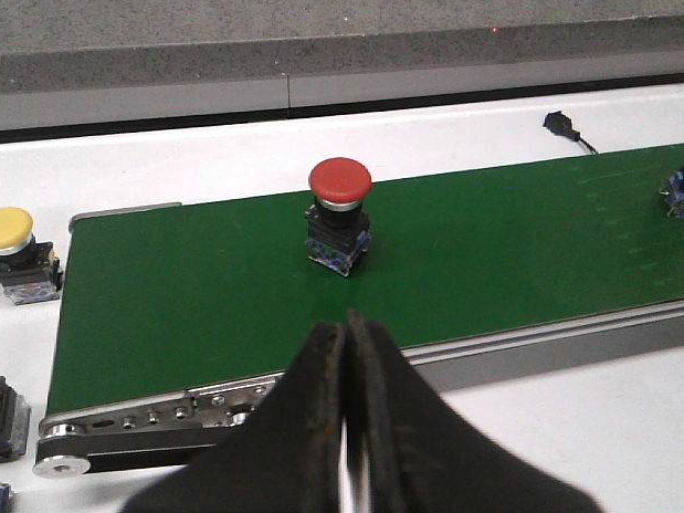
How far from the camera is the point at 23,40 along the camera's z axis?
0.493 metres

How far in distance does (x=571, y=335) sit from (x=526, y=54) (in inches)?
13.60

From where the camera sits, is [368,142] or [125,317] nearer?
[125,317]

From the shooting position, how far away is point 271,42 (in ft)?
1.683

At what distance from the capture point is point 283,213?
15.95 inches

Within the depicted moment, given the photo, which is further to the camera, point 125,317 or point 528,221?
point 528,221

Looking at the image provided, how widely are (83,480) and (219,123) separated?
1.234 ft

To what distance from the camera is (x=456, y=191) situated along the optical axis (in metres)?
0.425

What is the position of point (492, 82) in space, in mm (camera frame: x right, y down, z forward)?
(170, -197, 609)

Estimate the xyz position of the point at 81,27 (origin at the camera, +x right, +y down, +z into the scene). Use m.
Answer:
(-0.248, -0.218, 0.511)

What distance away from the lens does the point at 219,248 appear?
382mm

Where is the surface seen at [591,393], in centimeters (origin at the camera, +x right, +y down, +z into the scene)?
(17.9, 9.8, 39.6)

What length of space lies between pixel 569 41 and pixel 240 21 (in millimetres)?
345

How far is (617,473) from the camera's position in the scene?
0.361 metres

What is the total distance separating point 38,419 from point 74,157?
10.65 inches

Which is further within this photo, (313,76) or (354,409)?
(313,76)

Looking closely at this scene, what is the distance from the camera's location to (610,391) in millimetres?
397

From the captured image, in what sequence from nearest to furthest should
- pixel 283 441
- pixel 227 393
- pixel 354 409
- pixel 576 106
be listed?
pixel 283 441, pixel 354 409, pixel 227 393, pixel 576 106

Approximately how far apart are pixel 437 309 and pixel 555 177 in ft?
0.554

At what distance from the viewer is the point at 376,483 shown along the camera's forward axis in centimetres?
7.4

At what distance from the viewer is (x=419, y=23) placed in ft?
1.770

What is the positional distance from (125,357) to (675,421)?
0.369m

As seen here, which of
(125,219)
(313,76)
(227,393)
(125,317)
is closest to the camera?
(227,393)
